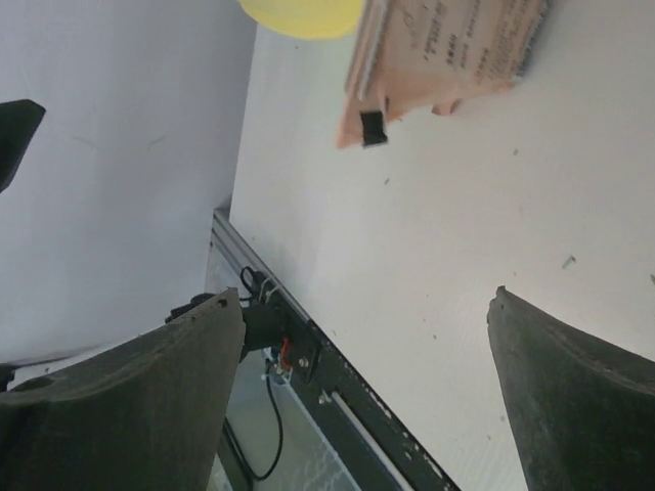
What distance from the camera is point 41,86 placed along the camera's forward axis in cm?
63.8

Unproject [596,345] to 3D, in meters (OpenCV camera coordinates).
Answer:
(0.059, 0.022, 0.091)

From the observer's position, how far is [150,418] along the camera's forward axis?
8.8 cm

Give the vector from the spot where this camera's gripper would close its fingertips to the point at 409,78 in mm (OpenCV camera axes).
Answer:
(37, -118, 114)

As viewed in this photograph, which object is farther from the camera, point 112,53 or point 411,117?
point 112,53

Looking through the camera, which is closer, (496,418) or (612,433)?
(612,433)

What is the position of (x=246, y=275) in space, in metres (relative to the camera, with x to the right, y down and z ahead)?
(-0.132, 0.050, 0.747)

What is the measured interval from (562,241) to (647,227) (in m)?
0.056

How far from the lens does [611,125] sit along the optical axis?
0.879ft

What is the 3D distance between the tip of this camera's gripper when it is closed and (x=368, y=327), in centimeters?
35.5

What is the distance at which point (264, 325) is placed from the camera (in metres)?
0.618

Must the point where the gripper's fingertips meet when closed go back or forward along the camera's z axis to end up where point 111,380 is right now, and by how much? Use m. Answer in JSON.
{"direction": "back", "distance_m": 0.070}

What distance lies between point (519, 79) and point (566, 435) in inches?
11.66

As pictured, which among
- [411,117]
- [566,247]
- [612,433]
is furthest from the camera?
[411,117]

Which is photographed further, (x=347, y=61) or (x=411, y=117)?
(x=347, y=61)

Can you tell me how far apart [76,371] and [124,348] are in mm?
13

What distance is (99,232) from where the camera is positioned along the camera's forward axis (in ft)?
2.550

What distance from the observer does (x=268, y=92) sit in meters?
0.664

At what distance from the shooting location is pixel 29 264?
29.34 inches

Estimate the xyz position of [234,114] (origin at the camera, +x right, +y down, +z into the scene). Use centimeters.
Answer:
(-15.9, -23.0, 78.9)

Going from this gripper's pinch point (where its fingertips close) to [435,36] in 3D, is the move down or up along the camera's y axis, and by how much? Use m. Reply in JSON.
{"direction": "up", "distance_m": 0.141}

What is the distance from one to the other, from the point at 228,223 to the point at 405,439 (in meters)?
0.513

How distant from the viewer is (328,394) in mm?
566

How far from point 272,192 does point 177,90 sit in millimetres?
235

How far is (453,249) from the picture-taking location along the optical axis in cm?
38.5

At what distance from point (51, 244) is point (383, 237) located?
57.4 cm

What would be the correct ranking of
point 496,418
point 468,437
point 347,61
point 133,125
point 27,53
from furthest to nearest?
point 133,125 > point 27,53 > point 347,61 > point 468,437 > point 496,418
